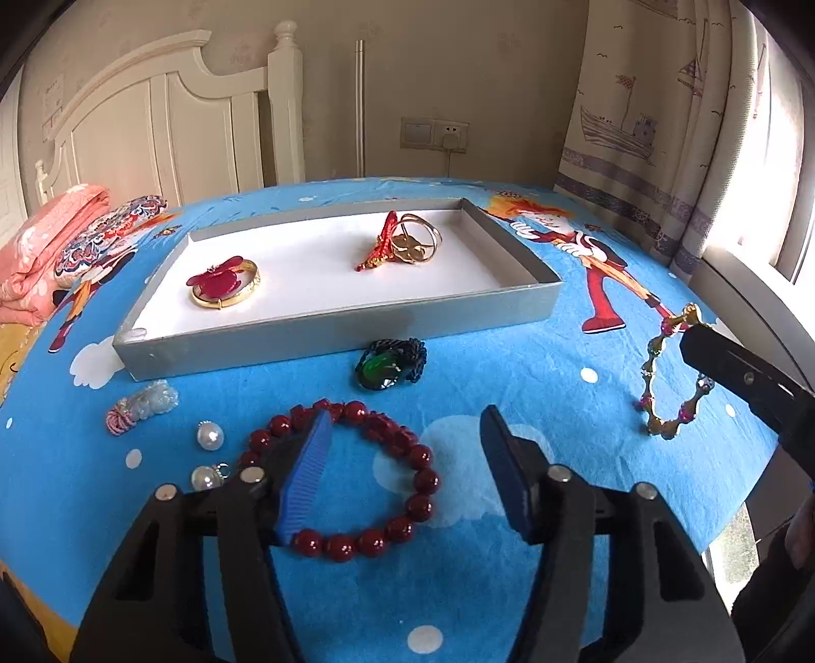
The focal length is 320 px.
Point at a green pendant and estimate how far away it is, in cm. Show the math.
Location: (377, 374)
Edge pixels: (357, 378), (399, 366)
Size in the image = sqrt((399 - 357)^2 + (378 - 366)^2) = 44 px
Actual size: about 2.3 cm
Depth = focal length * actual size / size in the image = 320 * 2.3 / 44 = 16.7 cm
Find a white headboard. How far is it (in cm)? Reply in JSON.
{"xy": [193, 146], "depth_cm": 64.0}
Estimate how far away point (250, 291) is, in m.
0.215
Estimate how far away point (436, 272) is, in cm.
24.6
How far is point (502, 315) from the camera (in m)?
0.192
